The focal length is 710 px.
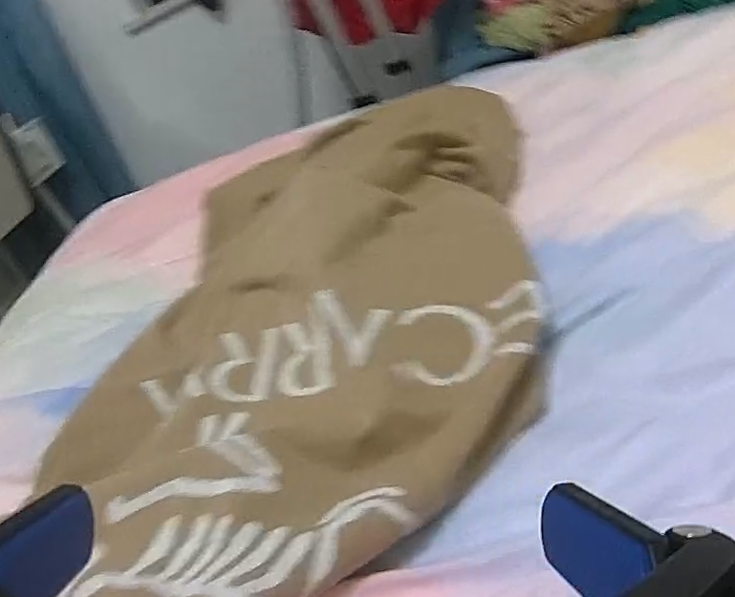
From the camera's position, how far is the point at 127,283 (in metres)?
0.610

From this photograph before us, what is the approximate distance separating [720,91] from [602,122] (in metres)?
0.098

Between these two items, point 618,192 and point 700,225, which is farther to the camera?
point 618,192

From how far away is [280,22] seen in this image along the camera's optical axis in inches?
67.39

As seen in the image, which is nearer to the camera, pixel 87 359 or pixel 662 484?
pixel 662 484

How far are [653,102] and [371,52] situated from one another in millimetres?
952

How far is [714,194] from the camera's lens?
379 millimetres

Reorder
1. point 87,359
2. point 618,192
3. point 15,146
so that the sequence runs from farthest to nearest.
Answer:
point 15,146, point 87,359, point 618,192

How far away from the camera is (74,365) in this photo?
0.522 metres

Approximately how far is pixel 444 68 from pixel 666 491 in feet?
4.393

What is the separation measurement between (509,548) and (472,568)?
0.016 meters

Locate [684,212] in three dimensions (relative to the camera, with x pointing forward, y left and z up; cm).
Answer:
(37.6, -18.2, 5.0)

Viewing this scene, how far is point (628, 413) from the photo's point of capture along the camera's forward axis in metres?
0.280

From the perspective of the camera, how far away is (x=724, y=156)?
0.406 metres

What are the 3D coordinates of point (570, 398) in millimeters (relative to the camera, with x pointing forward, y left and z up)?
(302, -89, -43)

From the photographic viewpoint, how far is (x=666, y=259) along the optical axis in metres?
0.350

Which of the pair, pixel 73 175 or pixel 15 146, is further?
pixel 73 175

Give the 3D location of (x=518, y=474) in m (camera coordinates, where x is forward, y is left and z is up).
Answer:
(0.278, -0.062, -0.071)

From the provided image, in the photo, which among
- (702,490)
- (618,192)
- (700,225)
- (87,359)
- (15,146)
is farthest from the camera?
(15,146)

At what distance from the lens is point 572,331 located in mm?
336

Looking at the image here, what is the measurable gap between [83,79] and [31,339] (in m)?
1.526

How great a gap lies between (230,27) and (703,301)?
167.6cm

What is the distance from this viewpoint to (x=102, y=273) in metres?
0.650
